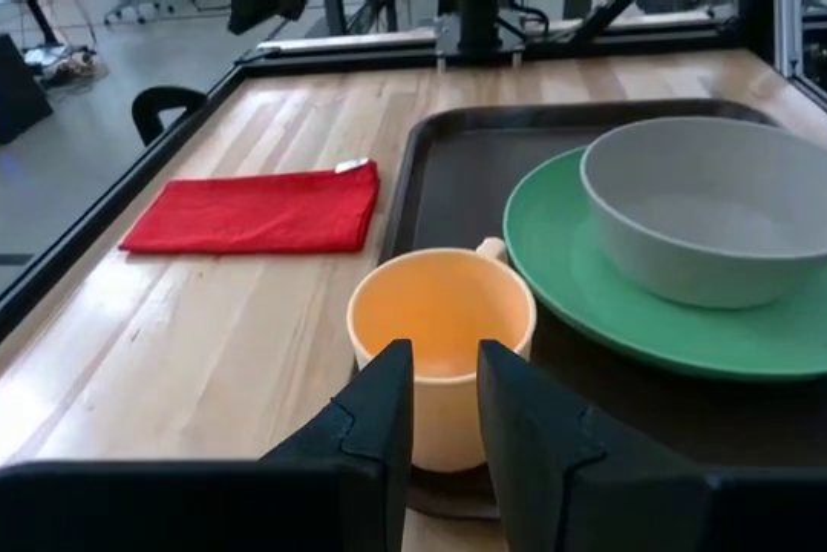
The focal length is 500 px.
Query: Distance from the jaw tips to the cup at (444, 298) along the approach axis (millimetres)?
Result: 154 millimetres.
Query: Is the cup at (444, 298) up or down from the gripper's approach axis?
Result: Down.
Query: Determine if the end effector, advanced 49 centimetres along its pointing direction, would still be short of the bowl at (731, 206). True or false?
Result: False.
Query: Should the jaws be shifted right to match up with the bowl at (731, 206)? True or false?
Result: True.
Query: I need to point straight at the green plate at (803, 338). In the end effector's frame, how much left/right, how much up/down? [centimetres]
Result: 22.4 centimetres to the right, 7.6 centimetres down.
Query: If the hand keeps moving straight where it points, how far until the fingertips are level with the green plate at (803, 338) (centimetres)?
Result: 16.6 centimetres.
